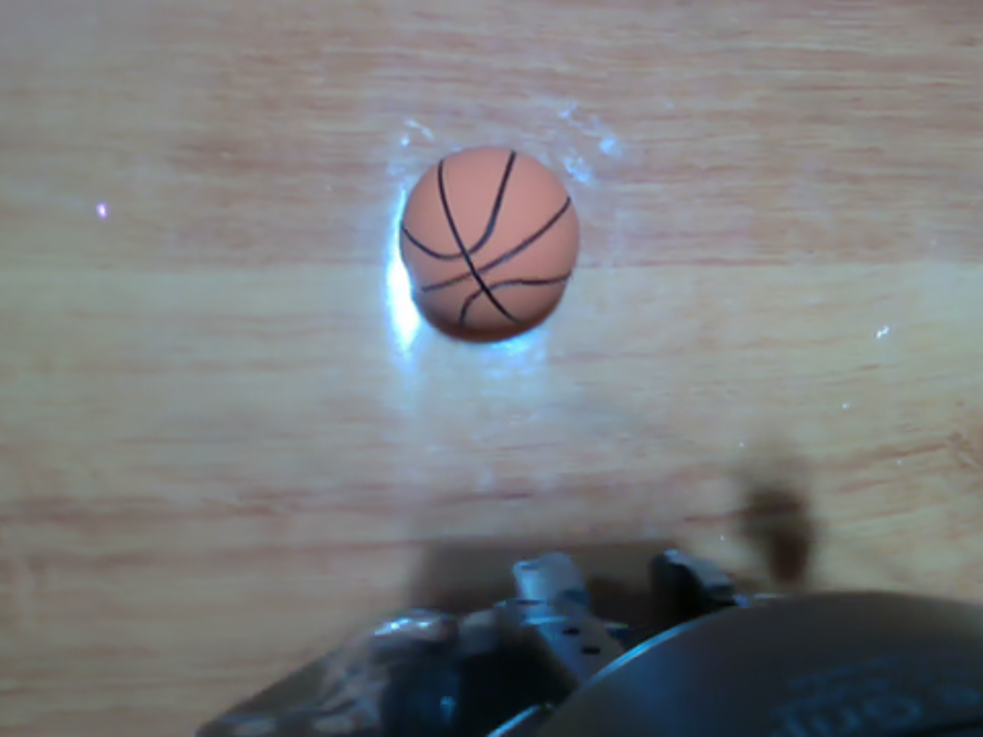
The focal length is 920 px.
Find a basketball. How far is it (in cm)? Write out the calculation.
Location: (488, 228)
Edge pixels: (489, 148), (489, 334)
Apparent size = 334 - 148 = 186 px
True size ~ 6.0 cm
Distance from the camera = focal length * true size / apparent size = 920 * 6.0 / 186 = 29.7 cm
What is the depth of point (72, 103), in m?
0.343
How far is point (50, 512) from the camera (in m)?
0.339
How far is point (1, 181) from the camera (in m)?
0.343
